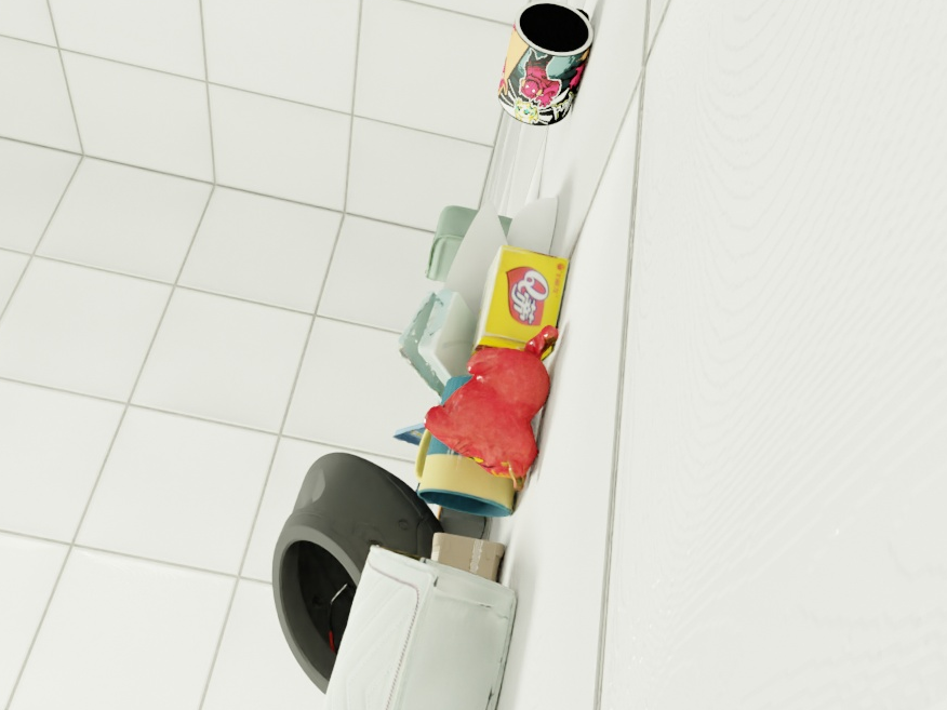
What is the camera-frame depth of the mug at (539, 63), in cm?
105.6
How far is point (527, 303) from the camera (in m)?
0.83
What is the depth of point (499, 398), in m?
0.74
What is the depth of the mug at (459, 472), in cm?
87.6
